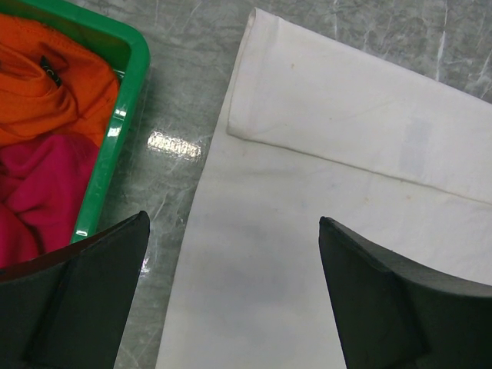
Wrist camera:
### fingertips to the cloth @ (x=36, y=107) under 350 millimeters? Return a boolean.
true

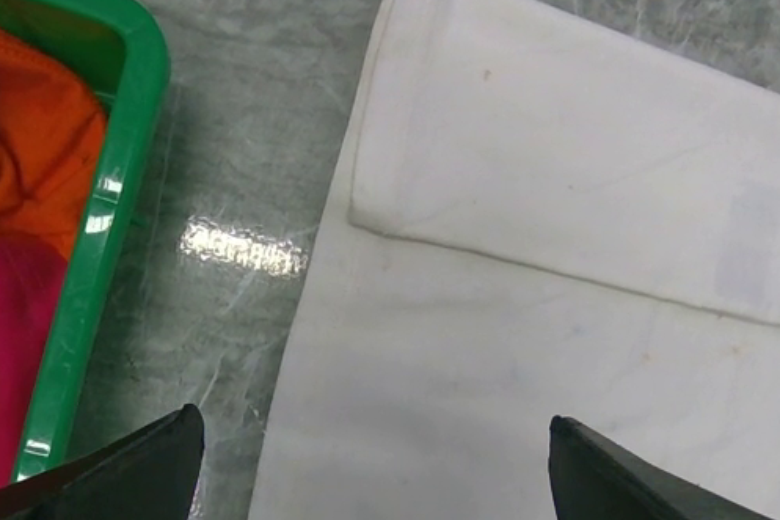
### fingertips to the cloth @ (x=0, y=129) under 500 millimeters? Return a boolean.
true

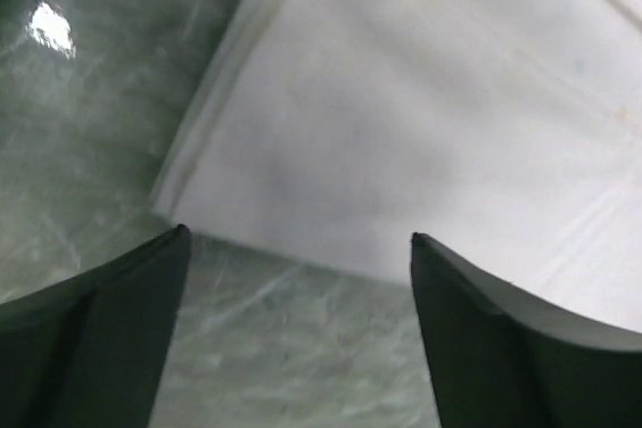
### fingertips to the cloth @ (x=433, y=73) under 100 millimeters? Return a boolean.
true

